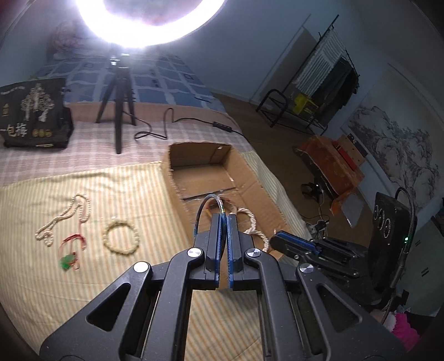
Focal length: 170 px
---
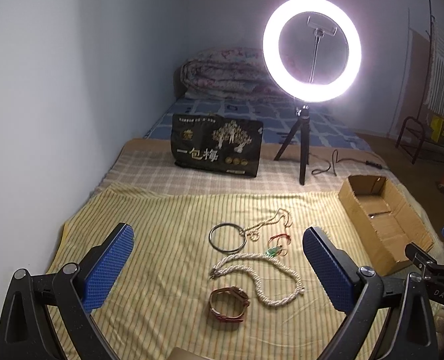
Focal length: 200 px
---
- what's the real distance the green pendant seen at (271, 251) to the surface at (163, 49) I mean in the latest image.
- Somewhere around 99.7 cm.
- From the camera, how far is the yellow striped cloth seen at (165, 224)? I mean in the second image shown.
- Maybe 39.1 cm.
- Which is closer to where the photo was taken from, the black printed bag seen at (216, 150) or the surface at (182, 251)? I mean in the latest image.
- The closer one is the surface at (182, 251).
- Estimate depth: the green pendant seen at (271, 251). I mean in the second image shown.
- Around 34.9 cm.
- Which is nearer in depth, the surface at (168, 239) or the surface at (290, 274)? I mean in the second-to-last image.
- Should be the surface at (290, 274).
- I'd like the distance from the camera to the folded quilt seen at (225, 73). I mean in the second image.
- I'd say 108.1 cm.
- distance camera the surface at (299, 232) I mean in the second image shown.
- The camera is 38.6 cm from the surface at (299, 232).
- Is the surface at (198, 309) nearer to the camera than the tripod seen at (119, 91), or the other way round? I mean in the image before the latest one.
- The surface at (198, 309), I think.
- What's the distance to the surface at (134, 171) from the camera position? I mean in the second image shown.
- Somewhere near 53.3 cm.
